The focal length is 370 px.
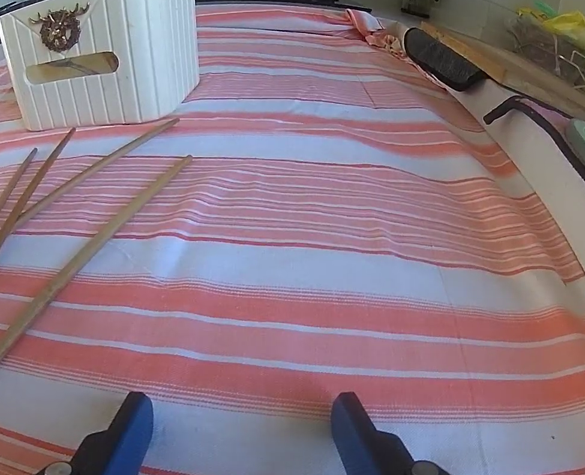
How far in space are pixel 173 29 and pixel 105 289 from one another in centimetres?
22.8

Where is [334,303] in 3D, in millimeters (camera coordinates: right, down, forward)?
(18, 27, 153)

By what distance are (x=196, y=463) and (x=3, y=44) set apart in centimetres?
35.2

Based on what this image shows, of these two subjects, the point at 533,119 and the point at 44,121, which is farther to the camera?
the point at 44,121

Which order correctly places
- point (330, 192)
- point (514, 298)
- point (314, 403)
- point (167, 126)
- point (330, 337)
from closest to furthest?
point (314, 403)
point (330, 337)
point (514, 298)
point (330, 192)
point (167, 126)

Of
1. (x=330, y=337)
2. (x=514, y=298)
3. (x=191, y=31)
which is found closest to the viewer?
(x=330, y=337)

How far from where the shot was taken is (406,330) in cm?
14.6

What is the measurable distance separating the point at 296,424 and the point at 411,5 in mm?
1210

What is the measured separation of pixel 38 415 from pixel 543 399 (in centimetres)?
20.4

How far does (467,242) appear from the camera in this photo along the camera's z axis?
0.192 meters

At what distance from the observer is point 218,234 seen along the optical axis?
0.179 meters

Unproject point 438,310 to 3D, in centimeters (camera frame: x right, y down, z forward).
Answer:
(6.7, 3.0, 15.5)

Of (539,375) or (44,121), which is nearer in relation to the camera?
(539,375)

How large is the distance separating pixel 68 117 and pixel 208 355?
0.869ft

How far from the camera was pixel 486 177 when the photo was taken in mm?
238

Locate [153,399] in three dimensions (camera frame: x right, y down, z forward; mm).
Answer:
(-48, 55, 112)

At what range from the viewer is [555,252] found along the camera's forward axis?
0.618 ft

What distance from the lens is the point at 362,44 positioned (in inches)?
21.91

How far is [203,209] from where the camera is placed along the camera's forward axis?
192 mm

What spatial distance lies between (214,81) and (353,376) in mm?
328

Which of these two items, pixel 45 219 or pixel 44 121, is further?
pixel 44 121

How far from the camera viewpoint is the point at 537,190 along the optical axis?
0.230m

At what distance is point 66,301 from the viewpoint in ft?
0.455
